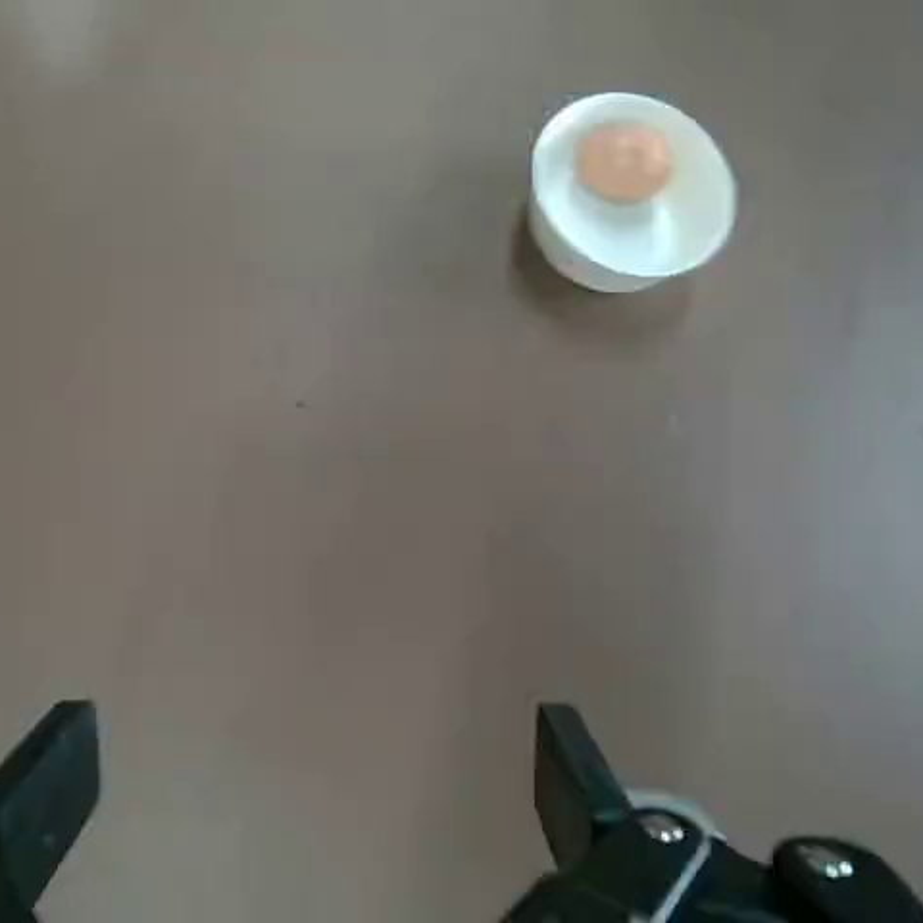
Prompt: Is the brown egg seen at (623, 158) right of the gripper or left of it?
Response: Right.

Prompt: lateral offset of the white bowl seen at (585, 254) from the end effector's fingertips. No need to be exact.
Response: Right by 13 centimetres.

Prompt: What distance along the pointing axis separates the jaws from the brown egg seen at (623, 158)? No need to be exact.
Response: 31 centimetres.

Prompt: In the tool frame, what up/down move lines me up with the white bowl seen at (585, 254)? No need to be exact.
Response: Up by 14 centimetres.

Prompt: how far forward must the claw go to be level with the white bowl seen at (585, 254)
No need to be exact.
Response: 28 centimetres.

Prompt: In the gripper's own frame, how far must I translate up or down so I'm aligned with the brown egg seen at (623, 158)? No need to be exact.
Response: Up by 20 centimetres.

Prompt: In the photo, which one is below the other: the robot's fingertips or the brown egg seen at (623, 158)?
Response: The robot's fingertips.

